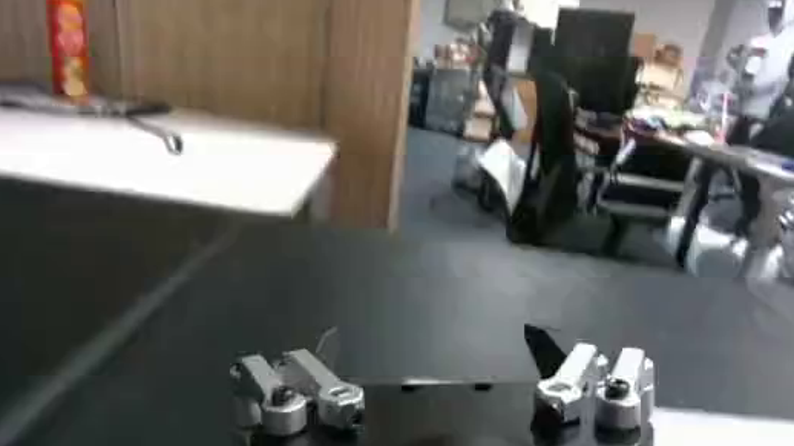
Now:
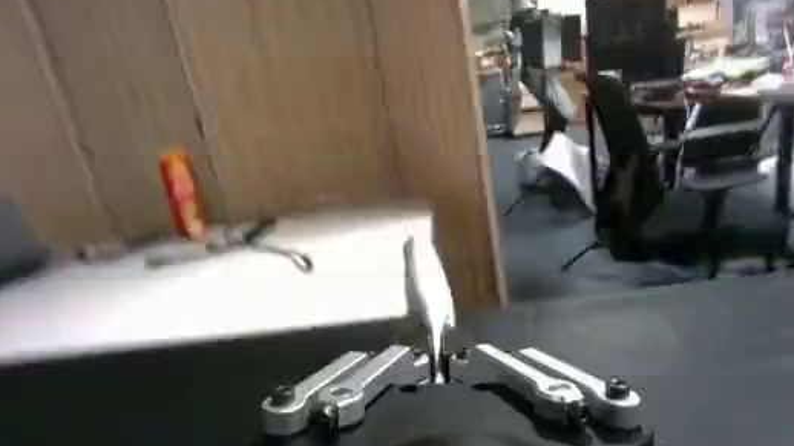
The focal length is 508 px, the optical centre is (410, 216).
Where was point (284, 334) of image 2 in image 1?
[106, 192]
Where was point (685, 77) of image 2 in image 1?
[630, 114]
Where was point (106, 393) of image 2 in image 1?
out of view
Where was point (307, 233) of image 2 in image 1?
[196, 126]
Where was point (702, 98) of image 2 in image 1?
[638, 137]
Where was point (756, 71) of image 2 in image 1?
[691, 126]
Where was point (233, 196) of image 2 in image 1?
[132, 74]
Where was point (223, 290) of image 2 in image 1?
[68, 145]
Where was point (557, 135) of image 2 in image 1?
[501, 141]
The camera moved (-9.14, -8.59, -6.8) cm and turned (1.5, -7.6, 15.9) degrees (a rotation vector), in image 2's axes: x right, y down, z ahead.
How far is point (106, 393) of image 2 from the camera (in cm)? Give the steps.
Same point in image 1: out of view, so can't triangulate
Depth by eye ≈ 62.8 cm
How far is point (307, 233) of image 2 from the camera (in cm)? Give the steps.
Same point in image 1: (196, 126)
Lens distortion: small
With the camera's turn undone = (196, 126) rotated by (-1.5, 7.6, -15.9) degrees = (258, 193)
Shift in x = 258 − 307 = -49 px
Pixels from centre = 258 − 410 = -152 px
Depth = (focal length × move right − pixels from centre × move ahead) ÷ shift = (508 × (-9.14) − (-152) × (-6.8)) ÷ (-49) = (-4643.12 − 1033.6) ÷ (-49) = -5676.72 ÷ (-49) = 115.9 cm
